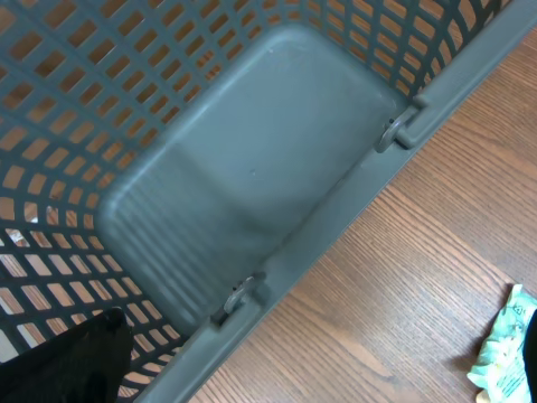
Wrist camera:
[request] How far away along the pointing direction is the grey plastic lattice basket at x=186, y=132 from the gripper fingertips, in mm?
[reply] 370 millimetres
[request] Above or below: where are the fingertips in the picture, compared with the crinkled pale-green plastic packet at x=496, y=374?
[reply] above
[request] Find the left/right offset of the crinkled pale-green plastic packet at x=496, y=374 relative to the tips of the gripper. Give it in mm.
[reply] right by 177 millimetres
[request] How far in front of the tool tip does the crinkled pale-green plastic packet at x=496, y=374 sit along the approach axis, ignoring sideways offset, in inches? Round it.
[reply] 7 inches
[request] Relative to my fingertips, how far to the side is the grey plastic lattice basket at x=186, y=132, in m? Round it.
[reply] left by 0.15 metres
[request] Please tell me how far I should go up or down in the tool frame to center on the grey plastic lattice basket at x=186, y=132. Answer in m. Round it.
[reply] down by 0.05 metres
